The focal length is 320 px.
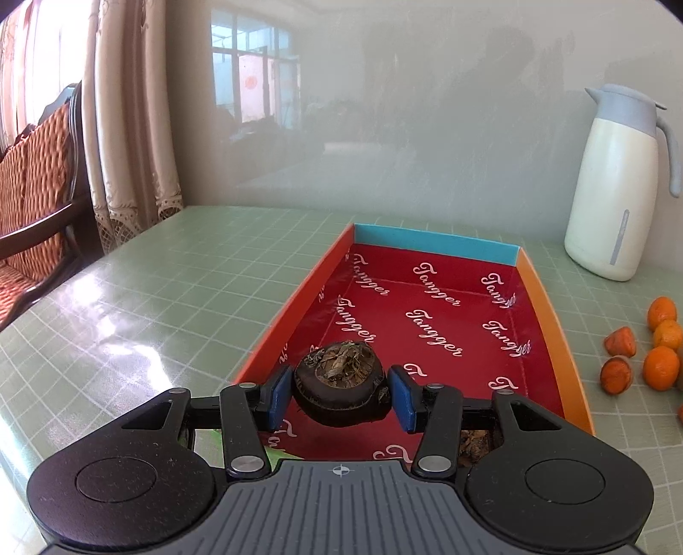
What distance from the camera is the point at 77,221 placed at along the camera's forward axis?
0.54 m

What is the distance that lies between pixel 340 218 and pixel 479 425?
420mm

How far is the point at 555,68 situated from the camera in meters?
0.30

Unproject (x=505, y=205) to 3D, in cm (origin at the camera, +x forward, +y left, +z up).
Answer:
(44.6, -26.2, 14.3)

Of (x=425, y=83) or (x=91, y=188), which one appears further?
(x=91, y=188)

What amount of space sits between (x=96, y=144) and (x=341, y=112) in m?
0.49

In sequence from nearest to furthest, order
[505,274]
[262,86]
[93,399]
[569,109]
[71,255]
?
[93,399], [505,274], [569,109], [262,86], [71,255]

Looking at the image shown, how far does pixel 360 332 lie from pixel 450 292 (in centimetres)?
10.7

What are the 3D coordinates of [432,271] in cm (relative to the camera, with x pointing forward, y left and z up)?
(30.0, -8.9, 2.3)

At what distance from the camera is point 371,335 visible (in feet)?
0.82

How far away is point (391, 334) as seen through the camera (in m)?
0.25

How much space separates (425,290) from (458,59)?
365 mm

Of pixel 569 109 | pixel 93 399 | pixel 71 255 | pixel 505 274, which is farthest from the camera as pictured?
pixel 71 255

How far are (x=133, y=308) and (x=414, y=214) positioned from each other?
431mm

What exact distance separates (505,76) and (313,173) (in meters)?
0.36

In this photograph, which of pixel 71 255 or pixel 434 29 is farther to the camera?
pixel 71 255

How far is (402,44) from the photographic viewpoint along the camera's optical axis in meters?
0.37

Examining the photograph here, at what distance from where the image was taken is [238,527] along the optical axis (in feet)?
0.14

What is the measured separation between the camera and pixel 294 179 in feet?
1.77

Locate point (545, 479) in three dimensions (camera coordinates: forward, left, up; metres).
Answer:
(0.048, -0.043, -0.038)

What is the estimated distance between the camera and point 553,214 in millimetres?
422

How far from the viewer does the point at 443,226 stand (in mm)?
448

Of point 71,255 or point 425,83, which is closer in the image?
point 425,83
